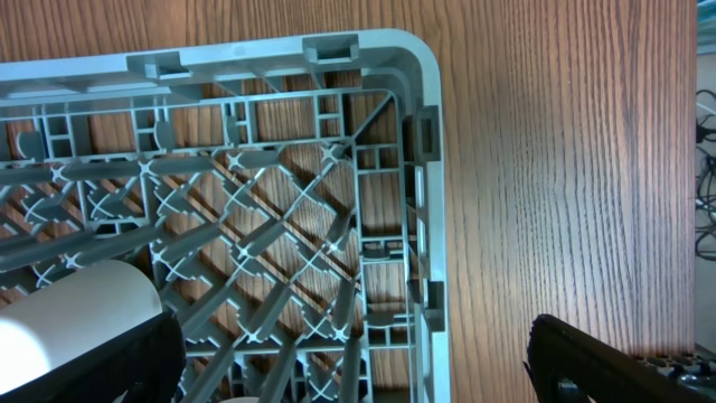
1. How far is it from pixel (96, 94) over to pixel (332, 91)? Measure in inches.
6.3
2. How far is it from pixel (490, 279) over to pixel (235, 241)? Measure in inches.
8.6
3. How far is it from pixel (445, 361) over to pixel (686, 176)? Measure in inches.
10.0
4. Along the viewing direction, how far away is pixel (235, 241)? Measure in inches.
12.1
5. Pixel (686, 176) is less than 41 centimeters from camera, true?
Yes
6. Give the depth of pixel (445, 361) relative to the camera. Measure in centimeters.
20.7
